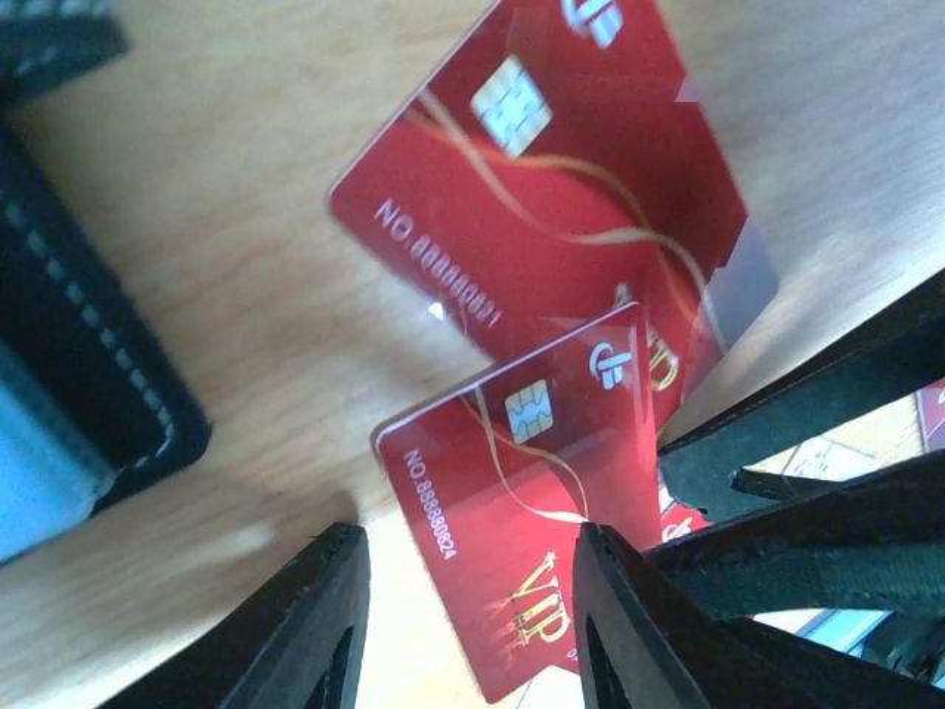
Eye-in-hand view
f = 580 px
The red credit card at (539,449): how do the jaws need to move on all three axes to get there in mm? -> Right by 12 mm, up by 9 mm and forward by 17 mm
